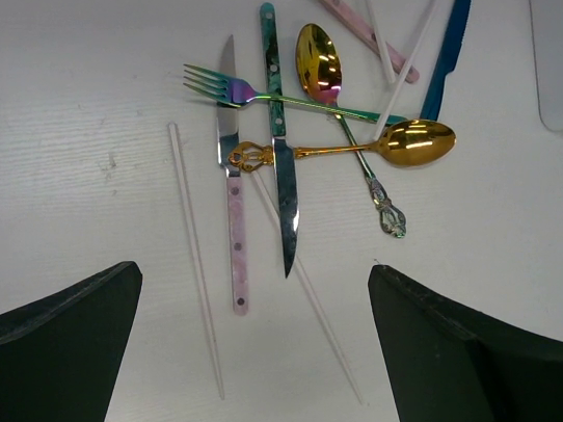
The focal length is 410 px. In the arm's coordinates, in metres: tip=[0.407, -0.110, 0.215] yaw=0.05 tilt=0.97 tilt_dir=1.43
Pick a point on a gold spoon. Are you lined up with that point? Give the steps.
Gold spoon: pixel (317, 58)
Where the gripper would land if it went straight down: (201, 260)
Offset right in the picture ~ 0.087 m
Offset up in the picture ~ 0.165 m
Picture right, in the arm's axes = (cos(yaw), sin(yaw)) = (cos(0.05), sin(0.05)) = (0.999, 0.050)
Picture up, in the arm's axes = (-sin(yaw), cos(yaw)) = (-0.050, 0.999)
Move = offset right * picture right + offset up * picture up = 0.087 * (0.999, 0.050) + 0.165 * (-0.050, 0.999) = (0.079, 0.169) m
Target = tip + move = (0.407, -0.110) + (0.079, 0.169) = (0.486, 0.059) m
Length of the move = sqrt(0.079**2 + 0.169**2) = 0.187 m
Lined up (within 0.02 m)? 0.187 >= 0.02, so no
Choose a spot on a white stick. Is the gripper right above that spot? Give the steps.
White stick: pixel (173, 131)
Where the gripper would land if it went straight down: (201, 260)
Offset right in the picture ~ -0.024 m
Offset up in the picture ~ 0.103 m
Picture right, in the arm's axes = (cos(yaw), sin(yaw)) = (cos(0.05), sin(0.05)) = (0.999, 0.050)
Picture up, in the arm's axes = (-sin(yaw), cos(yaw)) = (-0.050, 0.999)
Move = offset right * picture right + offset up * picture up = -0.024 * (0.999, 0.050) + 0.103 * (-0.050, 0.999) = (-0.029, 0.102) m
Target = tip + move = (0.407, -0.110) + (-0.029, 0.102) = (0.378, -0.008) m
Length of the move = sqrt((-0.029)**2 + 0.102**2) = 0.106 m
Lined up (within 0.02 m)? 0.106 >= 0.02, so no
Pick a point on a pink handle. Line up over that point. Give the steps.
Pink handle: pixel (236, 203)
Where the gripper would land if it went straight down: (201, 260)
Offset right in the picture ~ 0.027 m
Offset up in the picture ~ 0.048 m
Picture right, in the arm's axes = (cos(yaw), sin(yaw)) = (cos(0.05), sin(0.05)) = (0.999, 0.050)
Picture up, in the arm's axes = (-sin(yaw), cos(yaw)) = (-0.050, 0.999)
Move = offset right * picture right + offset up * picture up = 0.027 * (0.999, 0.050) + 0.048 * (-0.050, 0.999) = (0.025, 0.049) m
Target = tip + move = (0.407, -0.110) + (0.025, 0.049) = (0.432, -0.061) m
Length of the move = sqrt(0.025**2 + 0.049**2) = 0.055 m
Lined up to begin with (within 0.02 m)? 0.055 >= 0.02, so no
